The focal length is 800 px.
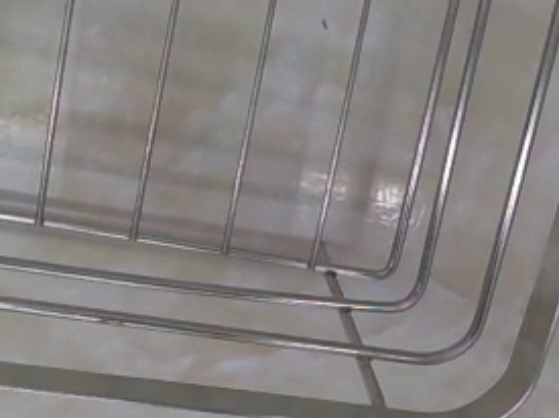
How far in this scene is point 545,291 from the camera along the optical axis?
7.90 inches

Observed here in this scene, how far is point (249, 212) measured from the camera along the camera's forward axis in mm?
291

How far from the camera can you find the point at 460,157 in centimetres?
29.9

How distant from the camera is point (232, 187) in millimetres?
288

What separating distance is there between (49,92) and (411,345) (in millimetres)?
162

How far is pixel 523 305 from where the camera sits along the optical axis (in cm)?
31.3

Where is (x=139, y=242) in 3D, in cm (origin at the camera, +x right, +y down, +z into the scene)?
(-4.9, 1.2, 28.7)

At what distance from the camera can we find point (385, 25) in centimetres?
28.6

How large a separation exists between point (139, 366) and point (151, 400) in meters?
0.107

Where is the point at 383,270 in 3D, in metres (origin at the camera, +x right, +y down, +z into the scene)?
(0.040, 0.024, 0.302)

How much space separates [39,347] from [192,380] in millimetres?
55

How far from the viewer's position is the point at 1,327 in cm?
28.6

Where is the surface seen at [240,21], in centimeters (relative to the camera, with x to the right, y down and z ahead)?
(-1.3, -6.4, 27.9)

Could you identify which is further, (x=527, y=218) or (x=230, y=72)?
(x=527, y=218)

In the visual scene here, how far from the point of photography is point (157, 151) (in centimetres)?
28.3

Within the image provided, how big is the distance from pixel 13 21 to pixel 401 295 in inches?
6.59

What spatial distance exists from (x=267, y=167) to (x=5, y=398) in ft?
0.411

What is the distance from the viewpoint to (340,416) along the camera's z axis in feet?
0.634

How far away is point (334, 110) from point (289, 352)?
9.2cm
